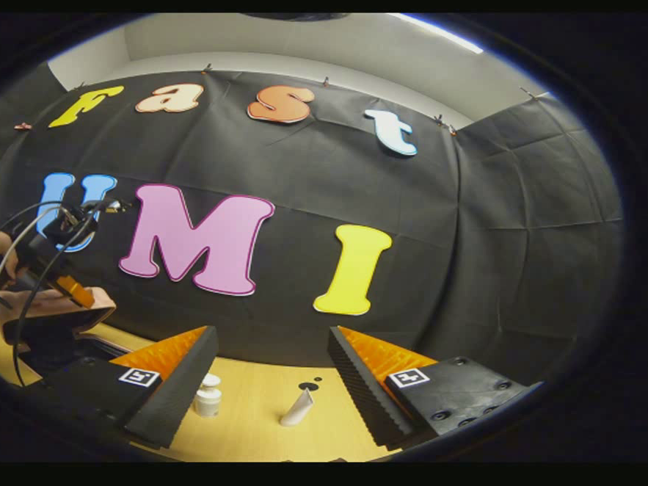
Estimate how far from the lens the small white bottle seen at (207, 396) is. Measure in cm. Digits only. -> 25.7
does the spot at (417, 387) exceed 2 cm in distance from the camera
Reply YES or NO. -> YES
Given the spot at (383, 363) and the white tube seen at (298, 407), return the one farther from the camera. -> white tube seen at (298, 407)
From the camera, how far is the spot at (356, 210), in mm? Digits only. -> 599
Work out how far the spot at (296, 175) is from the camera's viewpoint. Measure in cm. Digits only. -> 54.9
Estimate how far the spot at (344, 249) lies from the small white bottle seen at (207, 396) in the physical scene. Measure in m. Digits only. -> 0.505
